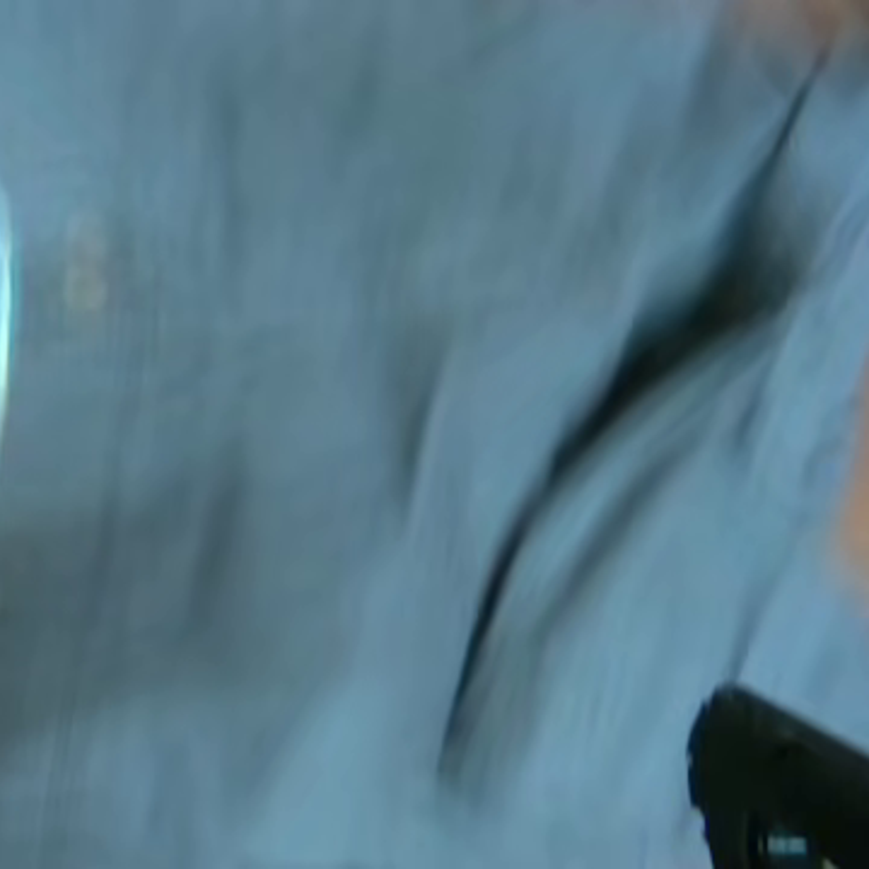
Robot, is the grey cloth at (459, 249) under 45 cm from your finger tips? yep
